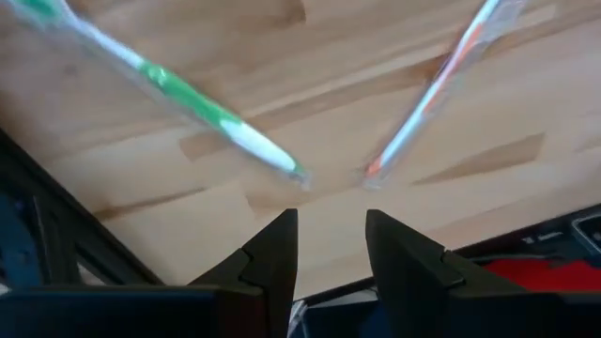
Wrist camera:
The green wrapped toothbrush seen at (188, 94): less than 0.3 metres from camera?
Yes.
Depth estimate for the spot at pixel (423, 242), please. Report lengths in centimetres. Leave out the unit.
7.6
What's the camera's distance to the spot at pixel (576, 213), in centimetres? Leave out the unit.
33.1
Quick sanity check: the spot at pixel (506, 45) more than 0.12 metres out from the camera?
Yes.
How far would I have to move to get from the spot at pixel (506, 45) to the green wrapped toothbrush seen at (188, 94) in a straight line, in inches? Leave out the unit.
8.2
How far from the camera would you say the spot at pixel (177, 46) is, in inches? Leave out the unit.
6.4
